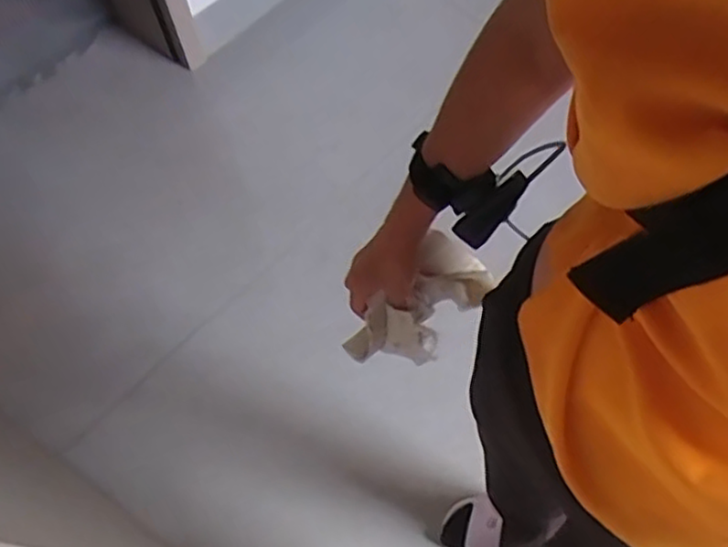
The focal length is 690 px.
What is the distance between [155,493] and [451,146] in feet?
2.947

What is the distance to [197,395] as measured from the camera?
50.28 inches

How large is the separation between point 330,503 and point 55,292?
2.627 ft

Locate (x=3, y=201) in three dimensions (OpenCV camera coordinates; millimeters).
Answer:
(-781, -153, 1591)

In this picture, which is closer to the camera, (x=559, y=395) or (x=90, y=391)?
(x=559, y=395)

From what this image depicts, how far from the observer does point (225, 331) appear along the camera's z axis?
1355 mm

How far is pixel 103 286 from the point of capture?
1643 millimetres

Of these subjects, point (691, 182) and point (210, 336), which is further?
point (210, 336)

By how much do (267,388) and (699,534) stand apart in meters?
1.029

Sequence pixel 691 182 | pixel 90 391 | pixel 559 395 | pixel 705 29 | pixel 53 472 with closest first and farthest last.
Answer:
pixel 705 29
pixel 691 182
pixel 559 395
pixel 53 472
pixel 90 391

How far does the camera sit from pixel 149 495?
46.01 inches

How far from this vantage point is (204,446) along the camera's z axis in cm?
123.0

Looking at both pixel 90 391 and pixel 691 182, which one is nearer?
pixel 691 182

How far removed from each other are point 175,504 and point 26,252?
2.341ft

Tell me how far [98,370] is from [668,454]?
1398 mm

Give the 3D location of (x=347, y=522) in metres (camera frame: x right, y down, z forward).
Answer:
(-0.028, 0.434, 1.193)

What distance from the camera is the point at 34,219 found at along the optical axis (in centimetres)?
159.4

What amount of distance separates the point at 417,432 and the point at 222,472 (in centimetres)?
35.2

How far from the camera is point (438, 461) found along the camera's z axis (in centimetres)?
124.6

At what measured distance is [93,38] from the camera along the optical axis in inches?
68.07

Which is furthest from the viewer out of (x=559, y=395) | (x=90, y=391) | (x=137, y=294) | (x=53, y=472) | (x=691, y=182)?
(x=137, y=294)

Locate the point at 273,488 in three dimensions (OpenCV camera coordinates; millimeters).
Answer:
(-157, 374, 1208)

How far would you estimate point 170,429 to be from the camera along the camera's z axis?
1234mm
